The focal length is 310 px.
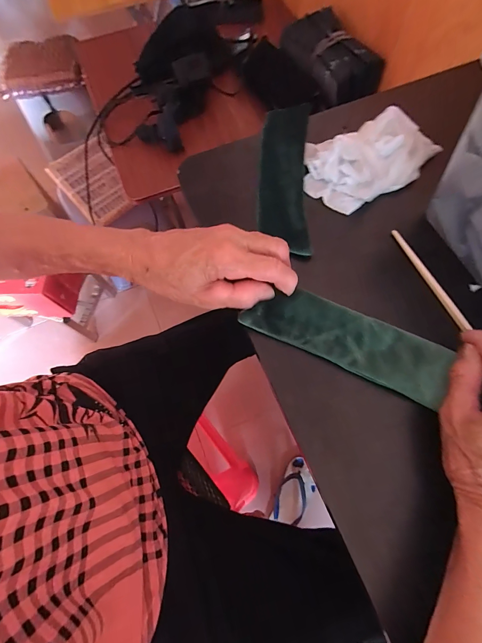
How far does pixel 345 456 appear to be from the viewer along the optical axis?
24.7 cm

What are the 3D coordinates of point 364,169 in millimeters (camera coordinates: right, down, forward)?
(125, -154, 314)

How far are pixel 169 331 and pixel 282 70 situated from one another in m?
0.615

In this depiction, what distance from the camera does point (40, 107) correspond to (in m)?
1.240

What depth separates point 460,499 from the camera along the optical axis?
20.9cm

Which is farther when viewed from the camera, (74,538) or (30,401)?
(30,401)

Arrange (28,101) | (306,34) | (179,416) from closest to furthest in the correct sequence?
(179,416)
(306,34)
(28,101)

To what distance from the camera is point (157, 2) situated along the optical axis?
1138 millimetres

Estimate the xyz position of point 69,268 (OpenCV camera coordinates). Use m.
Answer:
(-0.154, -0.047, 0.278)

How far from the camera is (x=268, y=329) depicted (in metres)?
0.282

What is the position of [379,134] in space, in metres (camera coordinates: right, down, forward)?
(0.145, -0.196, 0.325)

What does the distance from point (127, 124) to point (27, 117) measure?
86.5 cm

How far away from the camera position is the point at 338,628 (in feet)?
1.225

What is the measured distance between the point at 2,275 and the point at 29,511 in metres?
0.202

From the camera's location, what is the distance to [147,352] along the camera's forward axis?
1.665 ft

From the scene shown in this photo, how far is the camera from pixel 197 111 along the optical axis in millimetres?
702

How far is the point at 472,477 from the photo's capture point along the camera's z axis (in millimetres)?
206

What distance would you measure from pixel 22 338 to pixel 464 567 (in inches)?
54.19

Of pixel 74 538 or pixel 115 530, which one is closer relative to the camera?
pixel 74 538

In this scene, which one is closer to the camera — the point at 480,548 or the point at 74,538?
the point at 480,548

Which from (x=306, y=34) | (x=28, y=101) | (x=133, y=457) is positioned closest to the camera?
(x=133, y=457)

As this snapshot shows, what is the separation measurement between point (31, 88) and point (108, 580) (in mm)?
1610

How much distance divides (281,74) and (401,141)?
496 mm
